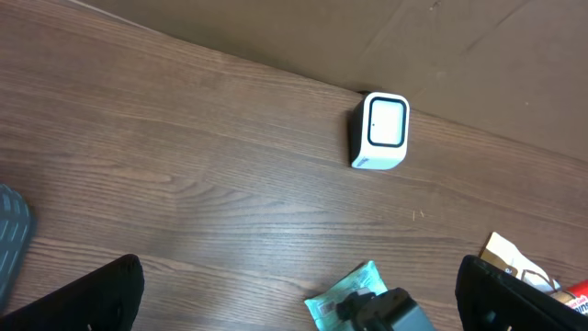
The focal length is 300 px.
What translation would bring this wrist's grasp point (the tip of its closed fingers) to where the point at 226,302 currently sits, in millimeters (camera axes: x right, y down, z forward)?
(-103, 169, 348)

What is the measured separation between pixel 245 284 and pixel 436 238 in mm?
367

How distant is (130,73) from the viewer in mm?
508

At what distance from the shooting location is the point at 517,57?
1.560 feet

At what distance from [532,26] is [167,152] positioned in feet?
1.89

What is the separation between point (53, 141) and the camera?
1.465 ft

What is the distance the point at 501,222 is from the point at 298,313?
1.537ft

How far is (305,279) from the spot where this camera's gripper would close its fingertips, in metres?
0.41

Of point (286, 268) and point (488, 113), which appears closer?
point (286, 268)

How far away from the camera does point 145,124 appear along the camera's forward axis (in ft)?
1.60

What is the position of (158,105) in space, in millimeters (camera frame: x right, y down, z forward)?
(-234, -104, 504)

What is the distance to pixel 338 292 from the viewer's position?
19.18 inches

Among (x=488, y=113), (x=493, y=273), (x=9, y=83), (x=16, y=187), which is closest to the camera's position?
(x=493, y=273)

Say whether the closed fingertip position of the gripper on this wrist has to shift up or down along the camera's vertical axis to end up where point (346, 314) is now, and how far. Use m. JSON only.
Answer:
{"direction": "down", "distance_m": 0.163}

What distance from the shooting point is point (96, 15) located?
52.3 cm

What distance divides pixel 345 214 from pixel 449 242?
0.721 ft

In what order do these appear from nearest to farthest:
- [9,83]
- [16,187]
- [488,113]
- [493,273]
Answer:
1. [493,273]
2. [16,187]
3. [9,83]
4. [488,113]

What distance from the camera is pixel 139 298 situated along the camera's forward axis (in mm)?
95

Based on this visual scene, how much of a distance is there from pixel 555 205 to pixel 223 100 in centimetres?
76.5

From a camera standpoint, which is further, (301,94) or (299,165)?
(301,94)

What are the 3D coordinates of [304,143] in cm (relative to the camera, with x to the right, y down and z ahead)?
(1.5, -4.2, 55.4)

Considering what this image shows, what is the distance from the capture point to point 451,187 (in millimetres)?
613

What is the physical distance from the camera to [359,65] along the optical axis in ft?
1.82

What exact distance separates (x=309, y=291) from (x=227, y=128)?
0.31 metres

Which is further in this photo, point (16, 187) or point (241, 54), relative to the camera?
point (241, 54)

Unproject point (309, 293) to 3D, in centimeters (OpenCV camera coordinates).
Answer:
(2.1, 20.4, 47.8)

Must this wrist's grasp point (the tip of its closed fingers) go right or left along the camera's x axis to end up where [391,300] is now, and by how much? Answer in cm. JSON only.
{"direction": "right", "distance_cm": 10.2}
